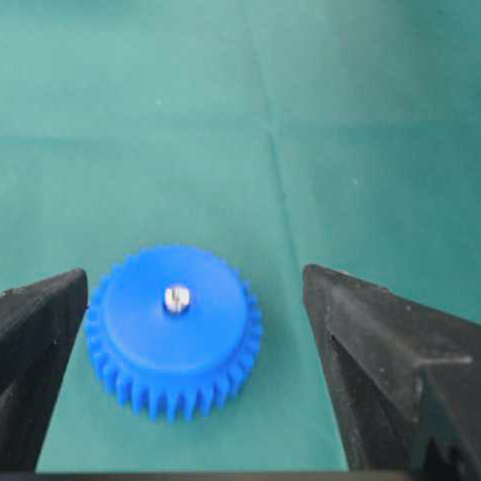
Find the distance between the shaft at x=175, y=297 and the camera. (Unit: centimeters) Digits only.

32.1

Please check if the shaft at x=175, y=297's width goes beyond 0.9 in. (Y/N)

N

